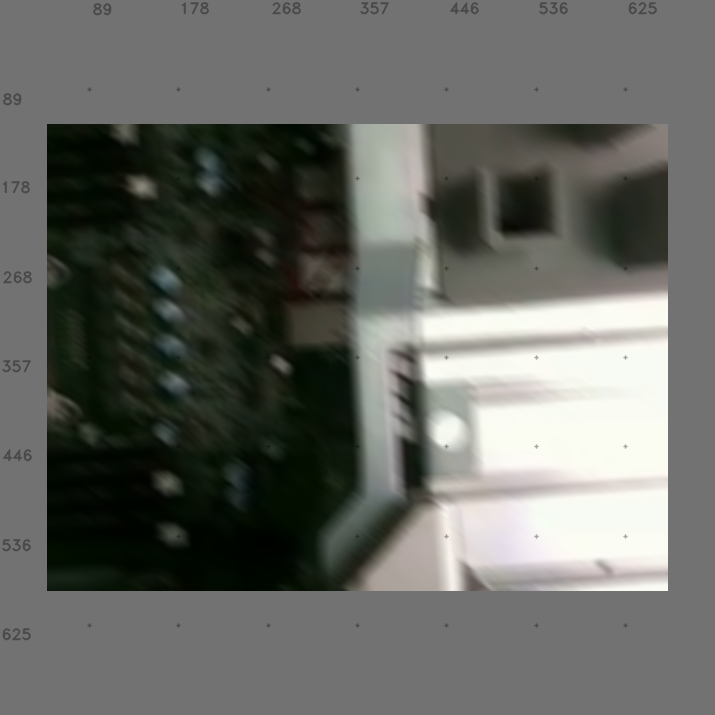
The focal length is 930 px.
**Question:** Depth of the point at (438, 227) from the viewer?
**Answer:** about 0.383 metres

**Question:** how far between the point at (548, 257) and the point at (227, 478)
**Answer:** about 0.159 metres

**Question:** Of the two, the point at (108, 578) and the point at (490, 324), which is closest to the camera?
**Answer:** the point at (108, 578)

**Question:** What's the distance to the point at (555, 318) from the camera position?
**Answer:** about 0.393 metres

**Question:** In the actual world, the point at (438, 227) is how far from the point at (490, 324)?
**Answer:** about 0.045 metres

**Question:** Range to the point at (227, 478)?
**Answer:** about 0.358 metres

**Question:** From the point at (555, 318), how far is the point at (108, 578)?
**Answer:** about 0.207 metres

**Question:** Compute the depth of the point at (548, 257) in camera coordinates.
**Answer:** about 0.391 metres

